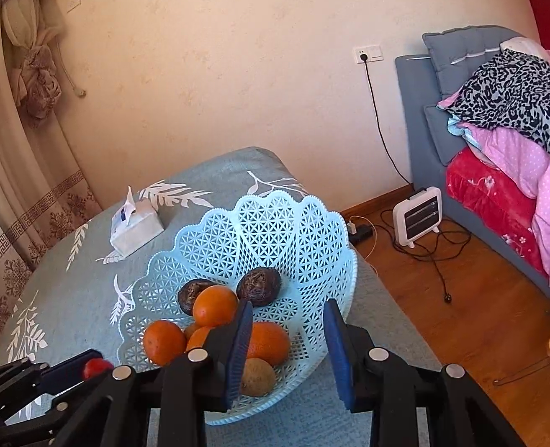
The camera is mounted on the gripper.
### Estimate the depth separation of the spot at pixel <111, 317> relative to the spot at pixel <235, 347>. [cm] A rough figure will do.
20 cm

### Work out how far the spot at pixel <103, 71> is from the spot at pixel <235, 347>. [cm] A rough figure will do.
133 cm

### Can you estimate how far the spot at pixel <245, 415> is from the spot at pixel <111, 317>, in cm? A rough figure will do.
27 cm

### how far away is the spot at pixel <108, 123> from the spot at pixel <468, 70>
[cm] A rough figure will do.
182 cm

